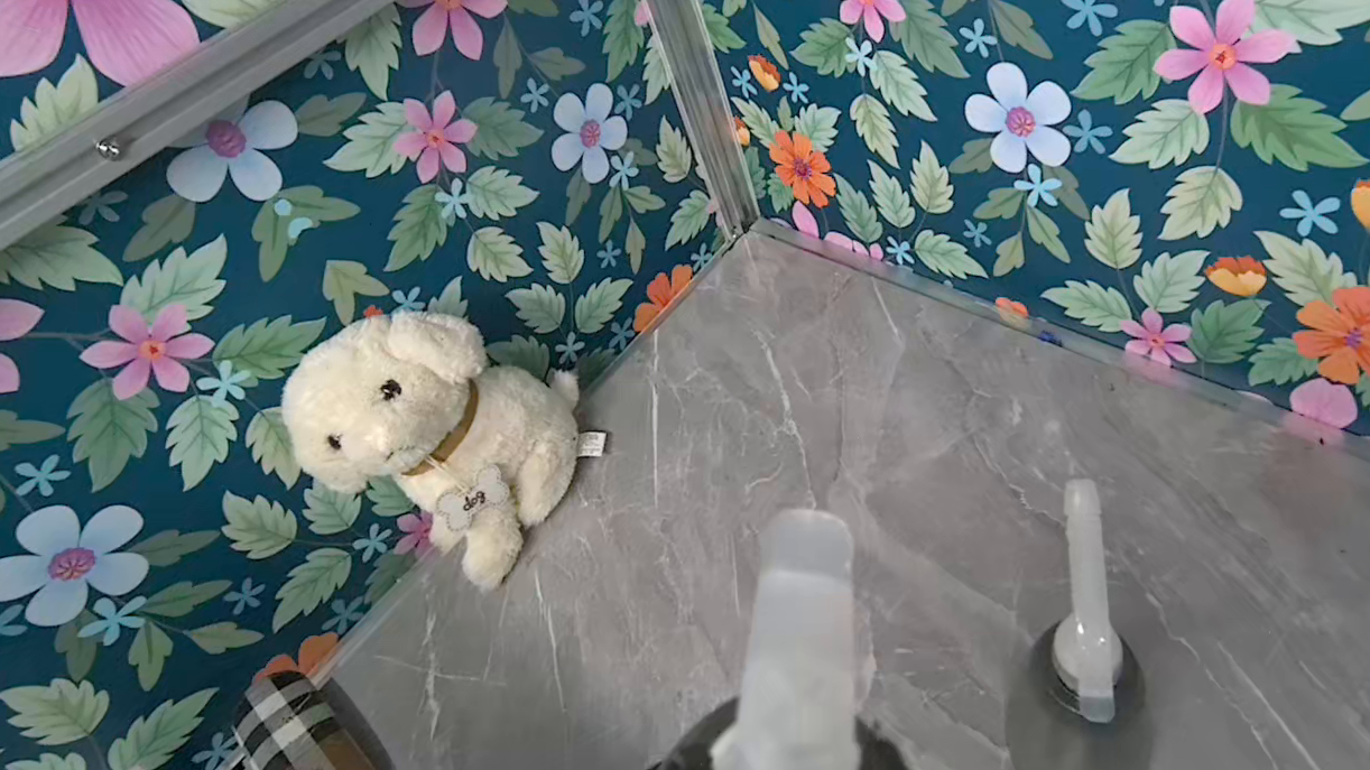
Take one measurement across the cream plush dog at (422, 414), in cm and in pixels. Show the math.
True size ~ 22.4 cm
Endpoints: (317, 347), (558, 501)
Size in pixels = sqrt((558 - 317)**2 + (501 - 347)**2) = 286 px
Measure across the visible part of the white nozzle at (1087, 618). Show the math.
True size ~ 10.6 cm
Endpoints: (1087, 480), (1087, 717)
Size in pixels = 717 - 480 = 237 px
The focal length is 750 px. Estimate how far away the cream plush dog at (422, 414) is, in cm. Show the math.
Distance = focal length * true size / size in pixels = 750 * 22.4 / 286 = 58.7 cm
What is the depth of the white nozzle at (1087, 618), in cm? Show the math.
Distance = focal length * true size / size in pixels = 750 * 10.6 / 237 = 33.5 cm
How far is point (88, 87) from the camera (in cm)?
45.1
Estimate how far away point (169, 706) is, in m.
0.610
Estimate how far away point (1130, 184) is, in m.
0.555
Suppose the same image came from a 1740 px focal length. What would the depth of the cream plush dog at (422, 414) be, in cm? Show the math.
Distance = focal length * true size / size in pixels = 1740 * 22.4 / 286 = 136.3 cm
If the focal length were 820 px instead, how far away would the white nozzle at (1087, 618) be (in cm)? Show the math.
Distance = focal length * true size / size in pixels = 820 * 10.6 / 237 = 36.7 cm
